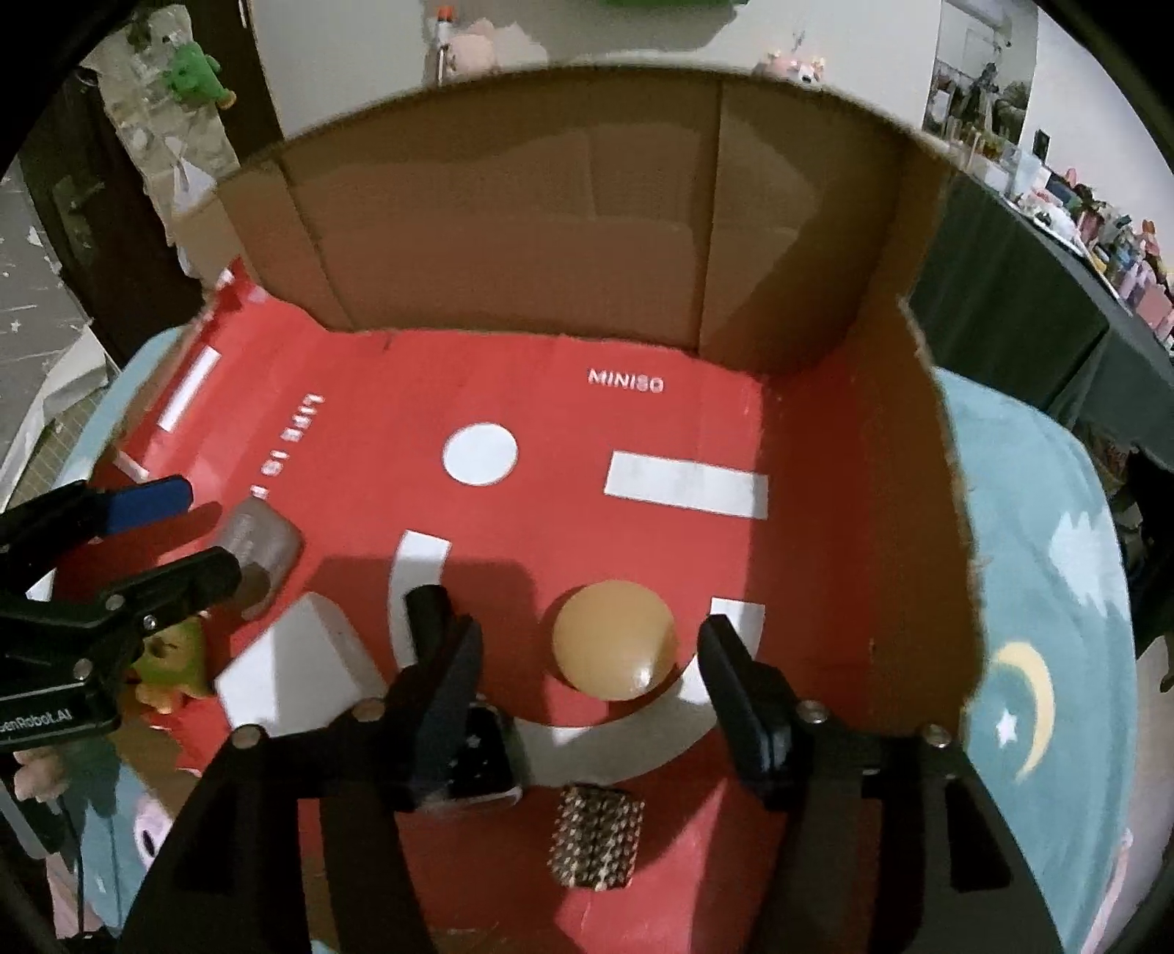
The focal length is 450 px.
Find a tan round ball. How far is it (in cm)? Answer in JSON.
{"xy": [615, 641], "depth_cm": 13.0}
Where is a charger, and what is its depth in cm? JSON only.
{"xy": [294, 668], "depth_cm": 11.7}
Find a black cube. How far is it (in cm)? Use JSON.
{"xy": [486, 764], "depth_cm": 10.9}
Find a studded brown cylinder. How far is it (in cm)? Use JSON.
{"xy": [596, 836], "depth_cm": 9.6}
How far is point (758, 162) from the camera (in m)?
0.115
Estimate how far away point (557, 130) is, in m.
0.123
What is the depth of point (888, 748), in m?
0.065
